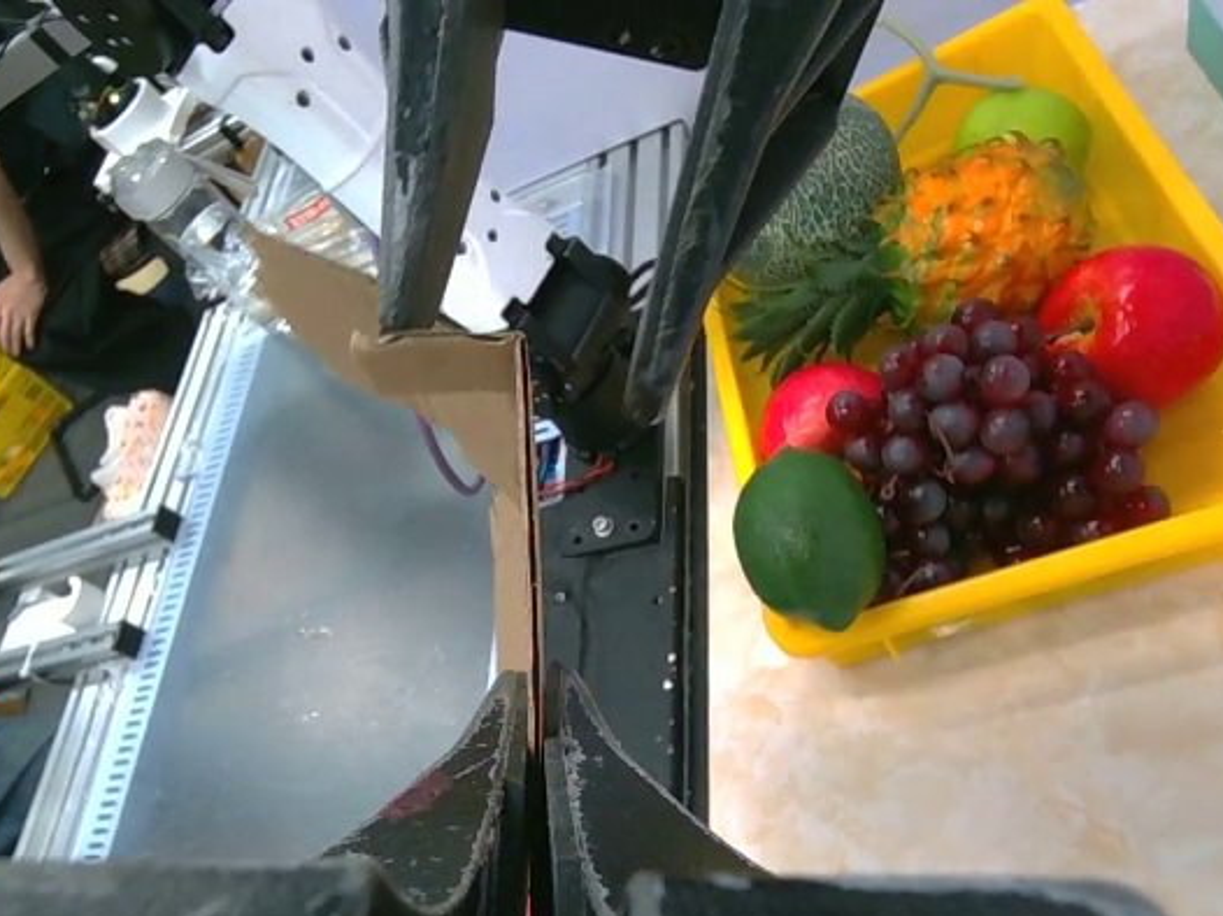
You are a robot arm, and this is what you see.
> Could you tell me whether the red apple at (1147,312) would fit into a gap 4 cm wide? Yes or no?
no
> What's the distance to the cardboard at (463,382) from the camera position?
approximately 12.0 cm
> What distance is the red apple at (1147,312) from the camera at?
approximately 39.3 cm
> How far are the cardboard at (463,382) and the red apple at (1147,312) from each other?
approximately 39.2 cm
